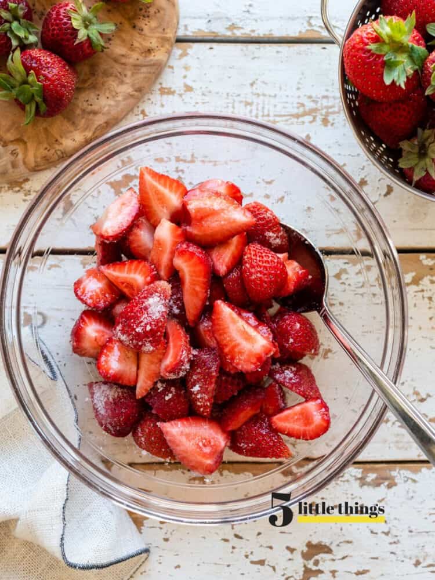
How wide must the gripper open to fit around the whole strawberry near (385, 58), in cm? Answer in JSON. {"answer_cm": 3.8}
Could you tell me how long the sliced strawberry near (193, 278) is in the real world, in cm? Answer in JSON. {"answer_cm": 4.1}
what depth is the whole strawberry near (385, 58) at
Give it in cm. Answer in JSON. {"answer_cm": 43.3}
